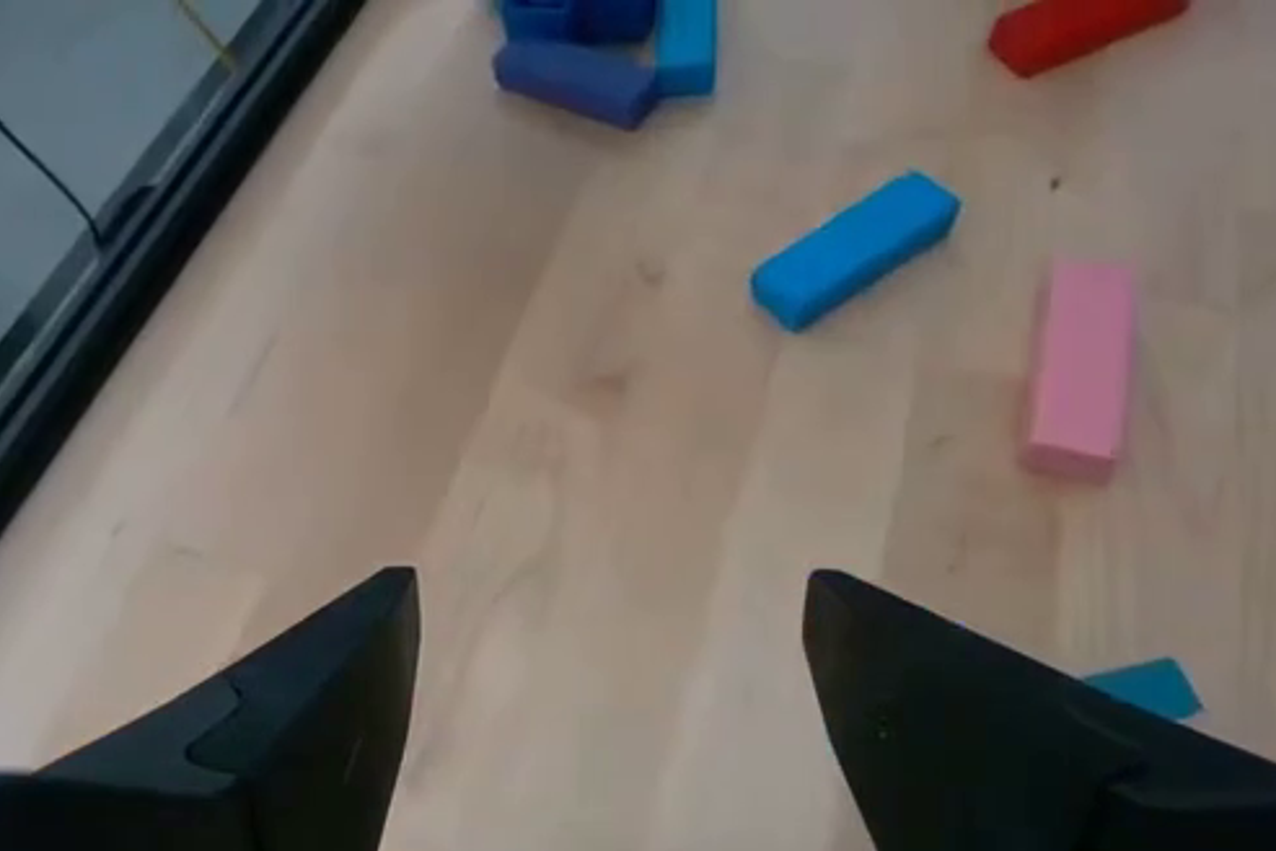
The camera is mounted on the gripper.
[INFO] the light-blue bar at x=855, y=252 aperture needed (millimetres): 28
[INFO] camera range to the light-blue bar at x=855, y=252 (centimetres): 29
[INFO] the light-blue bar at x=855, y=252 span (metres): 0.08
